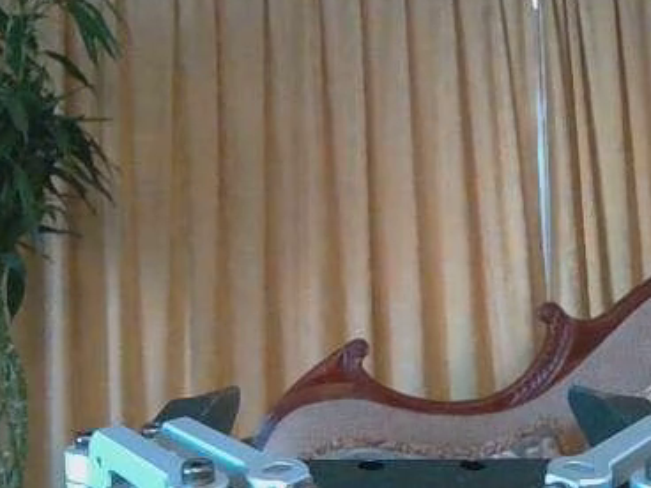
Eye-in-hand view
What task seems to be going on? No clear task is under way; the open gripper is just facing the room.
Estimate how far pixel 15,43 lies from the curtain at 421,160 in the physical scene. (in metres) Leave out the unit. 1.34
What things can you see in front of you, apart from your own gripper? Yellowish curtains, a wood-trimmed sofa and a leafy green plant.
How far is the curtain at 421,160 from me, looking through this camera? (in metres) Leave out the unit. 2.50
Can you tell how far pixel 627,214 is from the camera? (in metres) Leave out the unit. 2.51
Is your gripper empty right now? Yes, it's empty.
